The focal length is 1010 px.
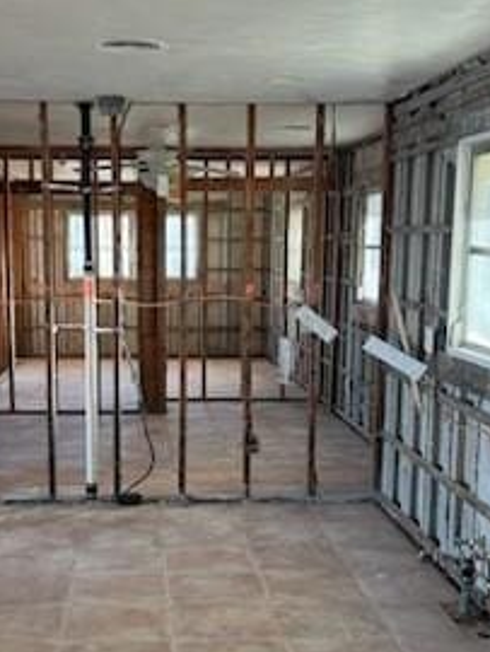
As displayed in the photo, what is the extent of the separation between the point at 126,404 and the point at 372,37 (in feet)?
20.5

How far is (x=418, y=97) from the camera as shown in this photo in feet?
19.3

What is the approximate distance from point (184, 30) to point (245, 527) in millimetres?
2900

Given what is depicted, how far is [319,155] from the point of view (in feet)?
19.8

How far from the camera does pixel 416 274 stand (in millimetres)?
5850

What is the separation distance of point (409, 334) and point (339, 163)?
4.20 meters

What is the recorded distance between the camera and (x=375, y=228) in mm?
8516

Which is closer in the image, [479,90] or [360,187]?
[479,90]

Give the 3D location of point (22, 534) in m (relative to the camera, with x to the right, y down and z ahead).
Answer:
(-1.27, 1.19, 5.60)

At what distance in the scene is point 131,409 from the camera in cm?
976

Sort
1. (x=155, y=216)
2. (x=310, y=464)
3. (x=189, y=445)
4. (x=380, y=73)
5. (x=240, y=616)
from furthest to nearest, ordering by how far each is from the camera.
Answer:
(x=155, y=216) > (x=189, y=445) > (x=310, y=464) > (x=380, y=73) > (x=240, y=616)

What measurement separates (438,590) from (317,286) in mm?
2188

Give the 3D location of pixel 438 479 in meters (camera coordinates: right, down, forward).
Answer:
(1.02, 0.82, 5.38)

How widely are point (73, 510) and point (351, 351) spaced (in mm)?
3978

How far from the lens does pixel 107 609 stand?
14.6 ft

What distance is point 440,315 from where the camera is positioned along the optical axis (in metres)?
5.41

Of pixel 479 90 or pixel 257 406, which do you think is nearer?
pixel 479 90

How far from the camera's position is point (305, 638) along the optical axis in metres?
4.19

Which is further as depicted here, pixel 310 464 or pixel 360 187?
pixel 360 187

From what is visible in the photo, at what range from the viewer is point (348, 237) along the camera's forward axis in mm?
9372

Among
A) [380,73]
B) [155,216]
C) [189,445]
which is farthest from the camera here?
[155,216]

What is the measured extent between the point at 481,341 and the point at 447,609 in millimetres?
1324

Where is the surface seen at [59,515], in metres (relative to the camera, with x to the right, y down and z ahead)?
(-1.13, 1.16, 6.01)
